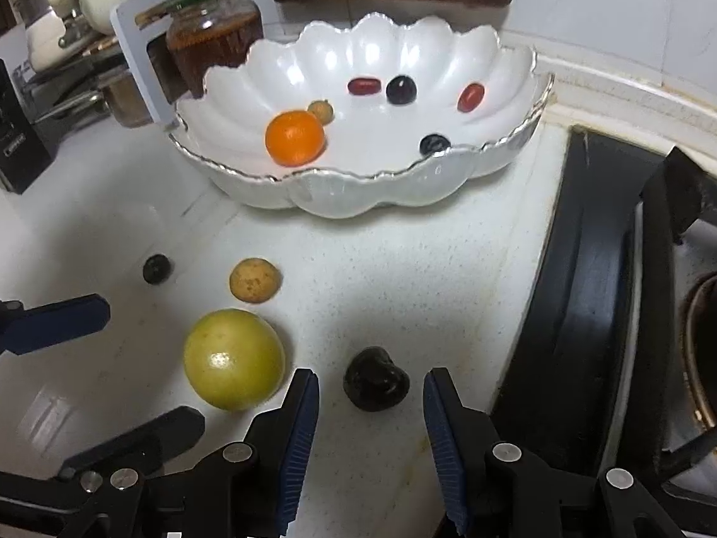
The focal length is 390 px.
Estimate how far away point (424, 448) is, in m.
0.157
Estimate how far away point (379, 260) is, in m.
0.227
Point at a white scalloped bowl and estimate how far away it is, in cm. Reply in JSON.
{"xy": [289, 72], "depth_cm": 34.5}
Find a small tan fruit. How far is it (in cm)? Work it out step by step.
Pixel: (255, 280)
Opposite edges: (255, 258), (255, 303)
Apparent span = 303 - 258 = 45 px
Physical span ≈ 2.5 cm
Depth = focal length × physical span / apparent span = 390 × 2.5 / 45 = 21.7 cm
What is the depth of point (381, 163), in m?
0.275
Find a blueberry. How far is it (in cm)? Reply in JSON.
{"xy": [156, 269], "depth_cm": 23.2}
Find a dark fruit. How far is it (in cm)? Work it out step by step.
Pixel: (377, 385)
Opposite edges: (352, 358), (395, 405)
Apparent span = √((395 - 352)² + (405 - 358)²) = 64 px
Physical span ≈ 2.7 cm
Depth = focal length × physical span / apparent span = 390 × 2.7 / 64 = 16.5 cm
